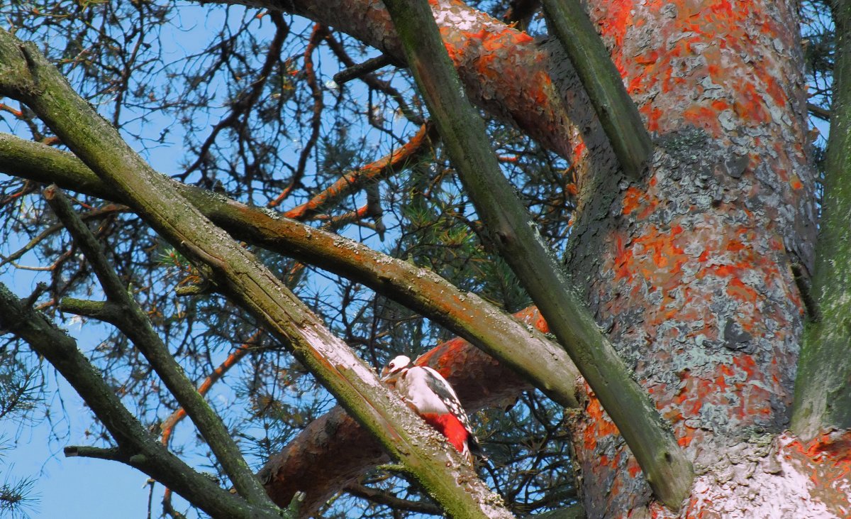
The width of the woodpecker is 0.07 m.
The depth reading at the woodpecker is 2.03 m.
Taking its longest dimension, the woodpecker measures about 0.21 m.
